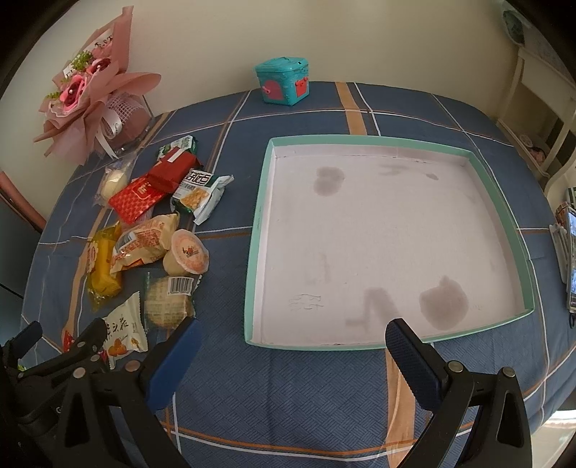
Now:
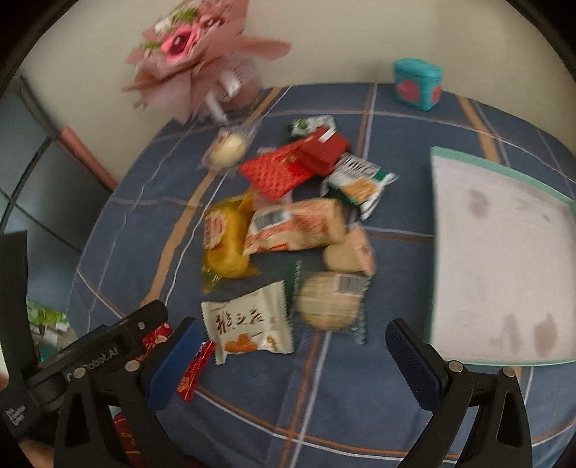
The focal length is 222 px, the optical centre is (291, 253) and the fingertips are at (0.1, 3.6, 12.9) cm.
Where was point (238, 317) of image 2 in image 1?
[113, 326]
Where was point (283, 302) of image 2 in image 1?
[139, 308]
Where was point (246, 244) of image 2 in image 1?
[111, 265]
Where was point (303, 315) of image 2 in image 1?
[149, 316]
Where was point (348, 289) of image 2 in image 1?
[177, 289]
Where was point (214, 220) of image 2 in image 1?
[91, 249]
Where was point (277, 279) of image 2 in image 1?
[136, 290]
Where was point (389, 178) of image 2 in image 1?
[221, 181]
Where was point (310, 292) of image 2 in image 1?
[152, 296]
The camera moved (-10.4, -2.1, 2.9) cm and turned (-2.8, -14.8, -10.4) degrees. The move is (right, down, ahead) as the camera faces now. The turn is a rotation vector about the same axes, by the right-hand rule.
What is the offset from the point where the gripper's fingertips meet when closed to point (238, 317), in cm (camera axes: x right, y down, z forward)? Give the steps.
In image 1: (113, 326)
Lens distortion: too large to triangulate
Depth: about 19.1 cm
Right of the camera: about -4.9 cm
Down from the camera: about 5.8 cm
Offset = (right, down, depth) - fingertips = (-4.9, 5.8, 19.1) - (0.1, 3.6, 12.9) = (-5.0, 2.2, 6.2) cm
Between the fingers? no
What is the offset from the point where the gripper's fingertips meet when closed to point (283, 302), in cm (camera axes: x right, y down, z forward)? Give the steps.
In image 1: (139, 308)
Lens distortion: too large to triangulate
Depth: about 19.1 cm
Right of the camera = (x - centre x) * depth / focal length = (283 - 291) * 19.1 / 222 = -0.7 cm
Down from the camera = (y - centre y) * depth / focal length = (302 - 253) * 19.1 / 222 = 4.2 cm
Offset = (right, down, depth) - fingertips = (-0.7, 4.2, 19.1) - (0.1, 3.6, 12.9) = (-0.8, 0.6, 6.2) cm
Between the fingers? no
